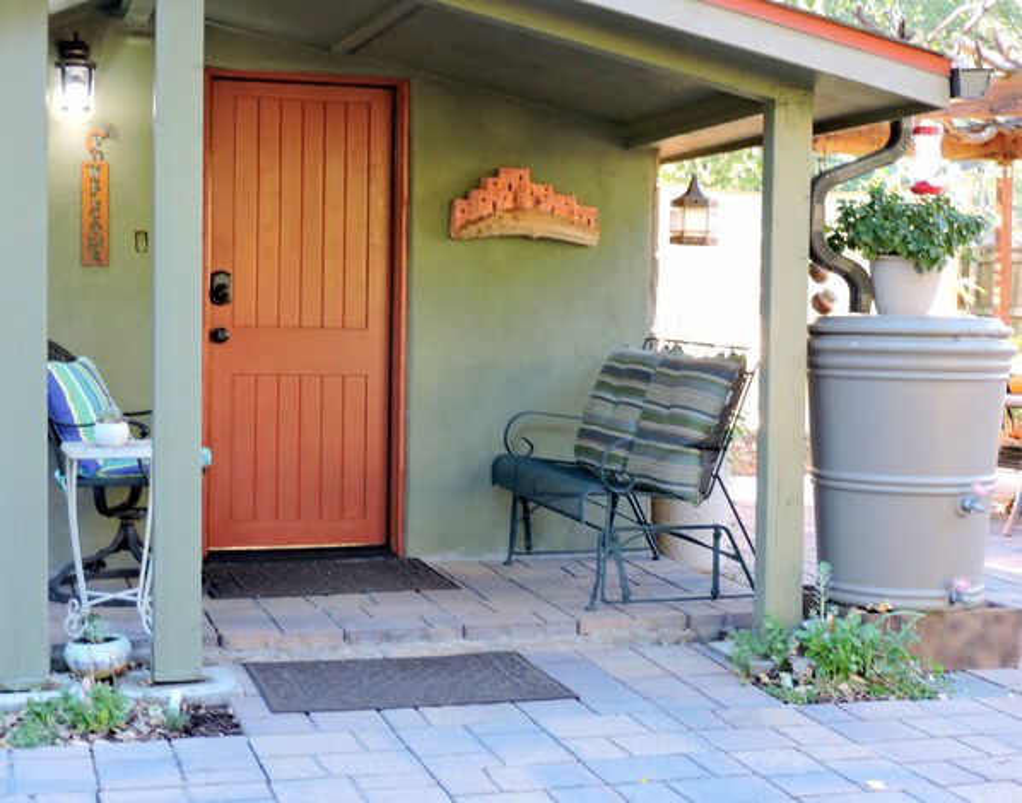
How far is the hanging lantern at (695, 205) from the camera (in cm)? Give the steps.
Endpoints: (693, 174), (693, 246)
Physical span ≈ 36.2 cm
Apparent span = 246 - 174 = 72 px
Focal length ≈ 1460 px
Distance = focal length * physical span / apparent span = 1460 * 36.2 / 72 = 734.1 cm
